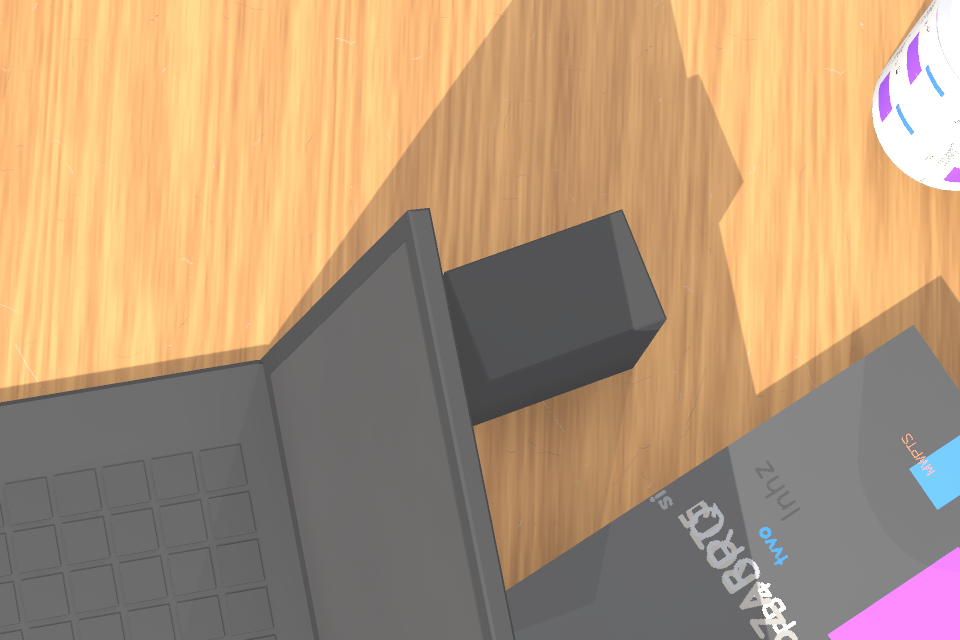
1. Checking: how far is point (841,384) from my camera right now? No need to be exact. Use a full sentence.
The estimated depth of point (841,384) from the camera is 1.4 metres.
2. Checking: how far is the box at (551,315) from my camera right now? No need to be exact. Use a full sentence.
The estimated depth of the box at (551,315) from the camera is 1.3 metres.
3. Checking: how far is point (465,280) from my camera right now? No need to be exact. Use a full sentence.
The estimated depth of point (465,280) from the camera is 1.3 metres.
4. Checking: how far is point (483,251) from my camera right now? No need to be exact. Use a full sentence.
The estimated depth of point (483,251) from the camera is 1.4 metres.
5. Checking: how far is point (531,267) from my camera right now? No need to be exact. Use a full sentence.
The estimated depth of point (531,267) from the camera is 1.3 metres.
